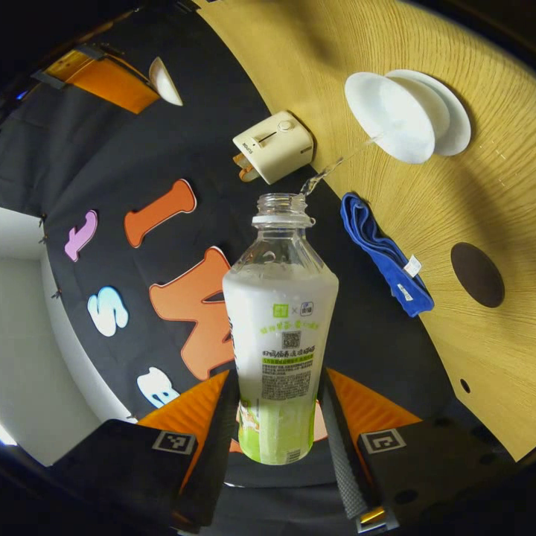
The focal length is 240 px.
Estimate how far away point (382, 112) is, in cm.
11.9
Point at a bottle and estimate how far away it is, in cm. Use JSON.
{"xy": [281, 284], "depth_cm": 9.3}
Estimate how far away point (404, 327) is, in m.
0.567
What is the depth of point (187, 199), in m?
0.698
